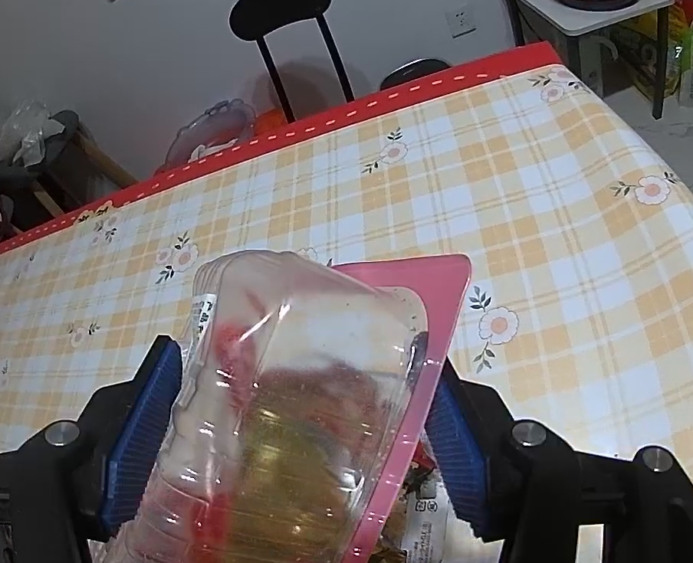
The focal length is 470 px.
Operator: How far are the point at (113,80) and the point at (661,319) from each other in metres?
Robot: 1.441
Operator: How far are the point at (64,52) and the point at (5,168) from each other in metres?
Robot: 0.390
Operator: How far are the point at (7,193) and the point at (77,9) from each other in metres?
Robot: 0.567
Operator: Depth estimate for the point at (77,9), please. Answer in metres.
Robot: 0.995
Operator: The point at (661,319) is it farther from camera than the point at (5,168)?
Robot: no
Operator: which is deeper the point at (7,193) or the point at (201,103)
Robot: point at (201,103)
Operator: In this picture, how far from the camera is the point at (64,52) in metres?
Robot: 1.083
Operator: How much distance separates the camera from the point at (113,80) in metres?
Robot: 1.195
